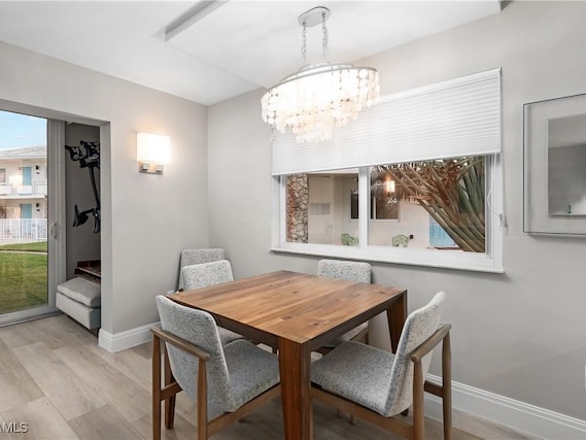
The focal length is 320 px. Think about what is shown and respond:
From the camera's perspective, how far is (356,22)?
2008 millimetres

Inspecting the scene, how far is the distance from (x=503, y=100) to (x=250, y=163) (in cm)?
213

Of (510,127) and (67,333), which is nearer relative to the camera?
(510,127)

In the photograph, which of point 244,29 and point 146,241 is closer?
point 244,29

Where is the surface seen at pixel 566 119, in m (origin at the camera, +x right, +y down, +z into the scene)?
(1.44, -0.53, 1.71)

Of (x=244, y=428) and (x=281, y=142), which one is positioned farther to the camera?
(x=281, y=142)

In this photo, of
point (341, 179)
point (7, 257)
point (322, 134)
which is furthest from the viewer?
point (7, 257)

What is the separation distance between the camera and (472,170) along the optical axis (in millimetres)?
2142

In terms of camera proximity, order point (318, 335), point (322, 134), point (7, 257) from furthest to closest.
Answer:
point (7, 257) > point (322, 134) > point (318, 335)

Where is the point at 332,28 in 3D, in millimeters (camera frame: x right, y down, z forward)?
(252, -1240, 2071)

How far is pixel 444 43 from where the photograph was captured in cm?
211

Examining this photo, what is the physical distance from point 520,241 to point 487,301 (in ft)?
1.33

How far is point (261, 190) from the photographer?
3156 millimetres

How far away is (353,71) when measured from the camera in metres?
1.66

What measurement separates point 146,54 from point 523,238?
2.90 m

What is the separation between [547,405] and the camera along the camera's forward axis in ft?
5.89

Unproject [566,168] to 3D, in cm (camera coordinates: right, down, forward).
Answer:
(145, -27, 172)

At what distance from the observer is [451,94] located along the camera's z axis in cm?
207

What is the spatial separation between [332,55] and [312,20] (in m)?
0.50

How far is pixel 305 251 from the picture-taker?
291 cm

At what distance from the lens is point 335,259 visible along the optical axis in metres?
2.67

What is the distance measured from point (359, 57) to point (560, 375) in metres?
2.40

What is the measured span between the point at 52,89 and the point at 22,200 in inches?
69.0
